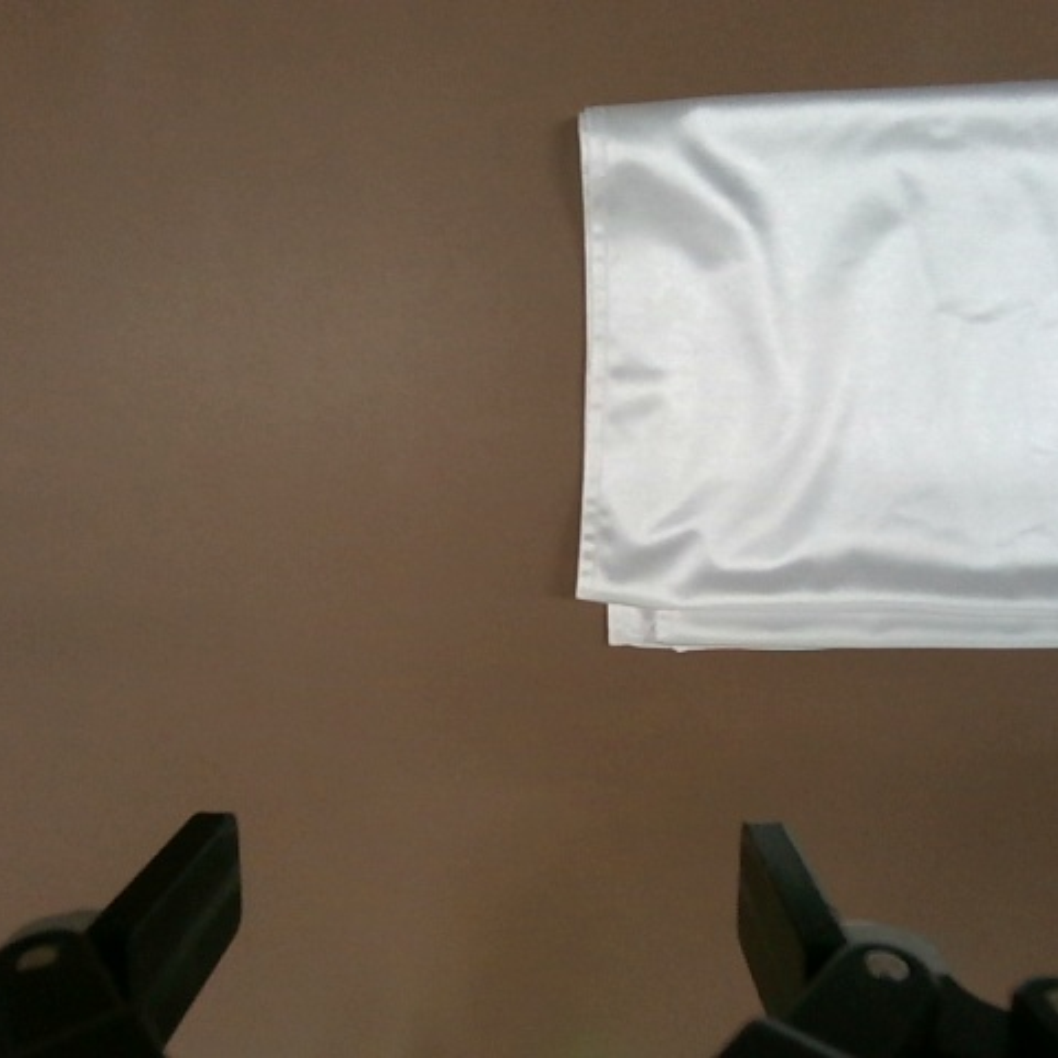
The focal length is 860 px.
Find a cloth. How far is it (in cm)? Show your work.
Position in the image: (913, 373)
Endpoints: (909, 93), (909, 646)
Size in the image = 646 - 93 = 553 px
True size ≈ 34.9 cm
Distance = focal length × true size / size in the image = 860 × 34.9 / 553 = 54.3 cm
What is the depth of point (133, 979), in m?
0.115
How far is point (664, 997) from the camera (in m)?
0.636
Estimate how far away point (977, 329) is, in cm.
54.0
